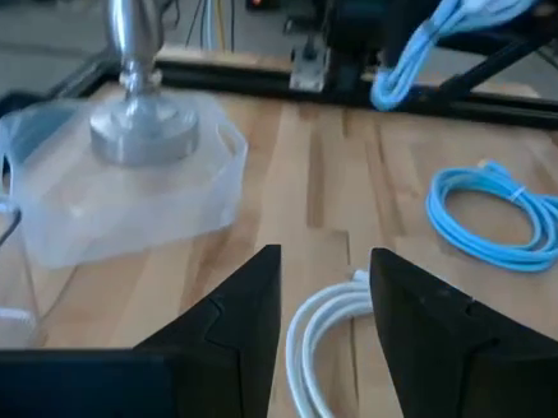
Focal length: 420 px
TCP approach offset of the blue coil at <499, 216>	0.318 m
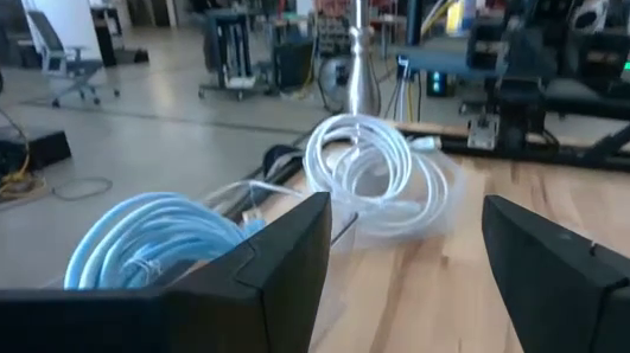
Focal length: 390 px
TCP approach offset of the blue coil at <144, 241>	0.154 m
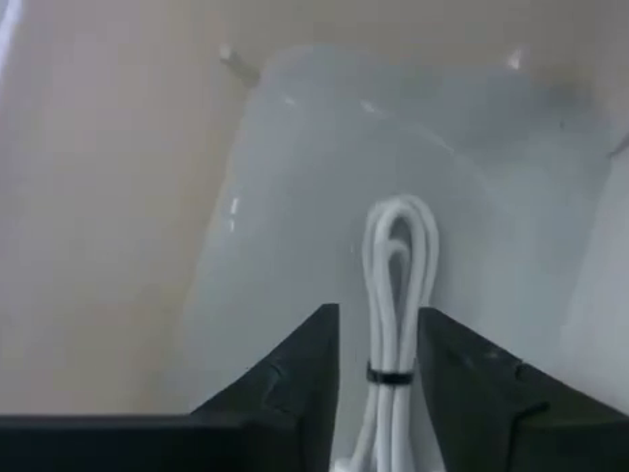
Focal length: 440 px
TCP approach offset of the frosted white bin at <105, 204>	0.037 m
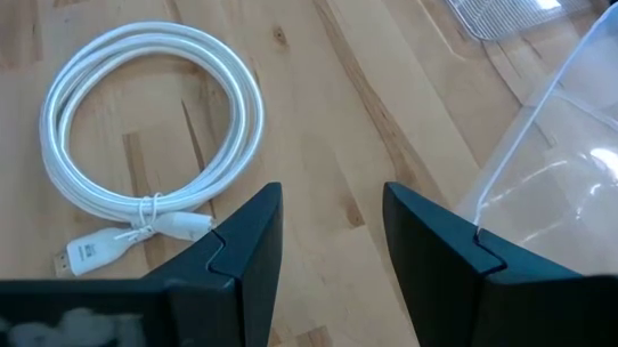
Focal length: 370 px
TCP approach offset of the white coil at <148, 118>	0.149 m
